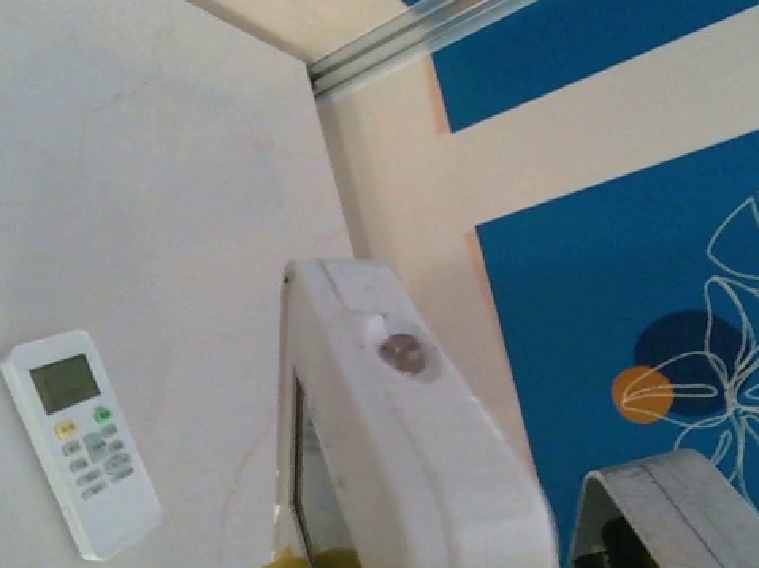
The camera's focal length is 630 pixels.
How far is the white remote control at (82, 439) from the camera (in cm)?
36.4
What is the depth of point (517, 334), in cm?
71.3
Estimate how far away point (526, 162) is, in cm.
68.7
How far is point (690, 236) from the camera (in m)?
0.623
